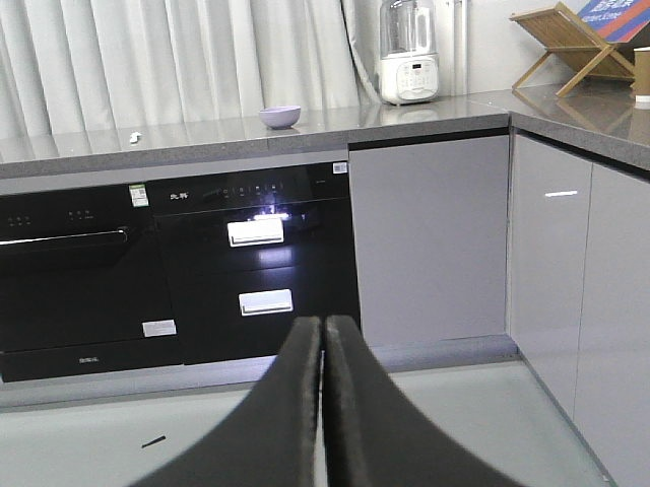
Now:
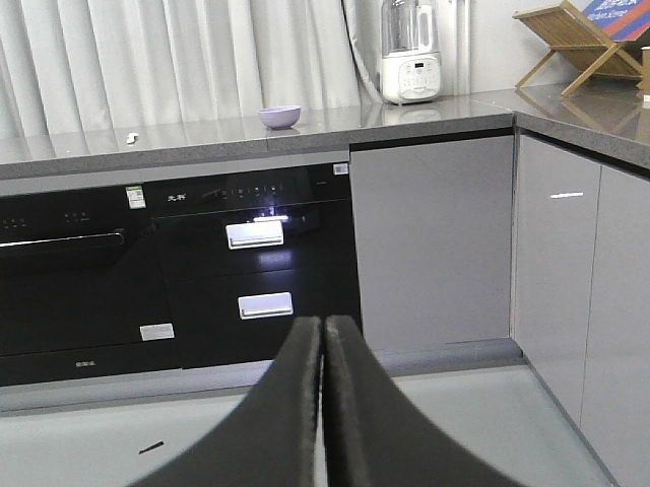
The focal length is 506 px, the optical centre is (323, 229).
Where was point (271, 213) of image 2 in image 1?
[272, 211]
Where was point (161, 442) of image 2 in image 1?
[164, 437]
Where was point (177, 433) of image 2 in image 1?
[179, 428]
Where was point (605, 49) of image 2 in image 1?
[599, 50]
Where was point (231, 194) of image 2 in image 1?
[232, 192]
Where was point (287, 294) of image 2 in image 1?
[287, 291]
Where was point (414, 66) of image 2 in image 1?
[412, 67]
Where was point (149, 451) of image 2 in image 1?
[152, 446]
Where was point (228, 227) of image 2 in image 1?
[229, 225]
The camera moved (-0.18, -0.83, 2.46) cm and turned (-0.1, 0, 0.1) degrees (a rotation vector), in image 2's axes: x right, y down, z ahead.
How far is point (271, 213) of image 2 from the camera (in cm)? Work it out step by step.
Match in image 1: (272, 211)
Lens distortion: small
Without the rotation = (272, 211) rotated by (0.1, 0, -0.1) degrees = (272, 210)
Parallax in y = 210 - 213 = -3 px, too small to triangulate
Depth ≈ 145.5 cm
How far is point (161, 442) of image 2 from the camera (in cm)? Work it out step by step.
Match in image 1: (164, 437)
Lens distortion: small
Without the rotation = (164, 437) rotated by (0.1, 0, -0.1) degrees = (164, 436)
Parallax in y = 436 - 442 = -6 px, too small to triangulate
Depth ≈ 148.7 cm
